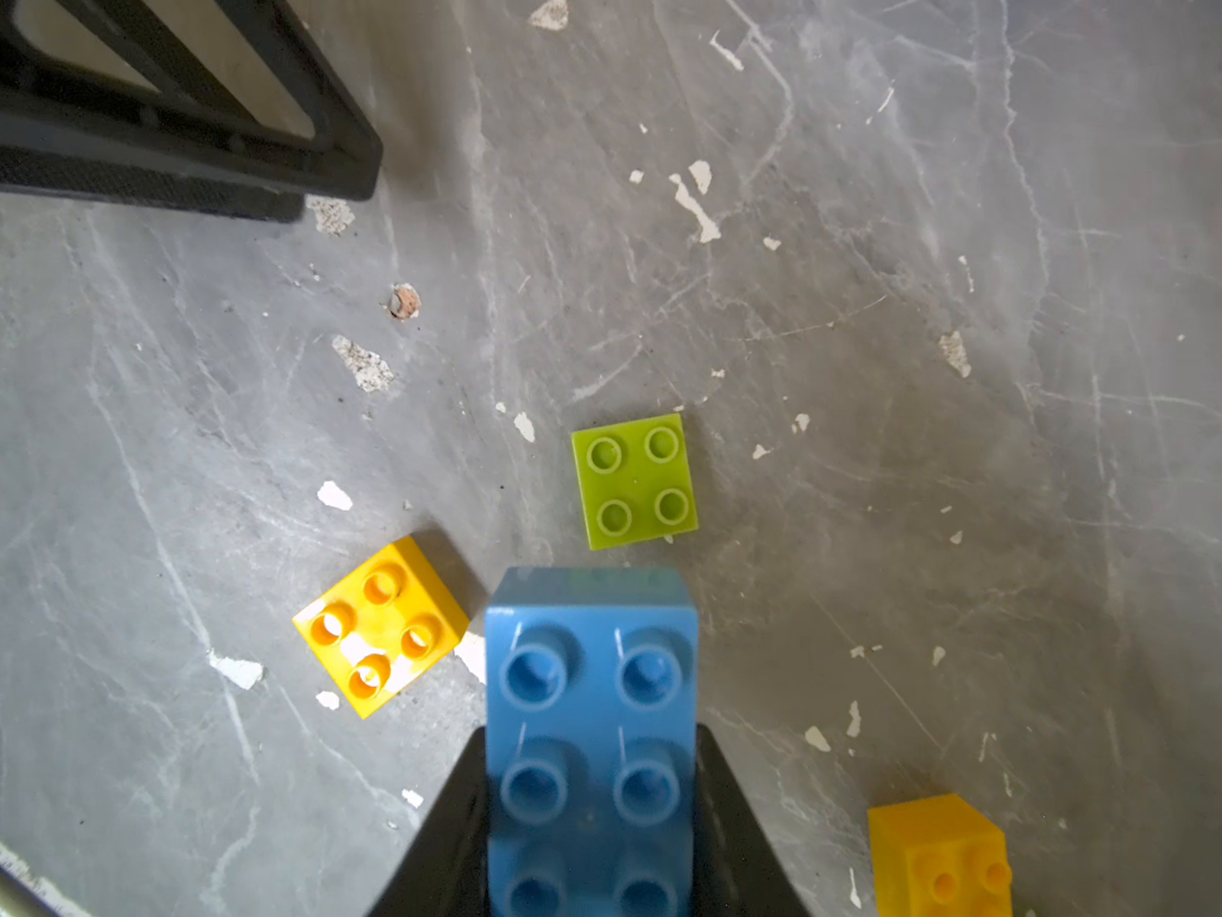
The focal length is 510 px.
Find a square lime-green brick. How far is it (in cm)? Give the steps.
Location: (635, 479)
Edges: (581, 492), (690, 472)
Apparent size = √((690 - 581)² + (492 - 472)²) = 111 px
Physical size ≈ 3.2 cm
Distance = focal length × physical size / apparent size = 510 × 3.2 / 111 = 14.7 cm
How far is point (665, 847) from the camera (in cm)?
7.7
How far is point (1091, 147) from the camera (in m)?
0.18
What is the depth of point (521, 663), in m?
0.08
